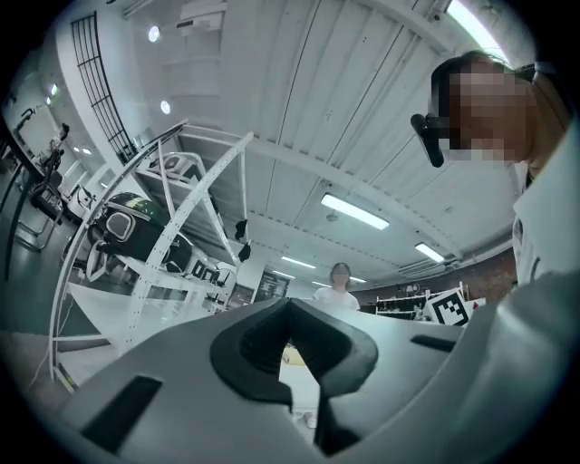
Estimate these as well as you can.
Query: what depth is the spot at (276, 279) at
I need it in meters.
Result: 5.15
Query: Which of these two is further from the camera: the spot at (261, 227), the spot at (265, 294)?
Result: spot at (265, 294)
Query: Where in the image do you see a white rack, and how far from the camera (in meters)?
Result: (172, 217), 0.44 metres
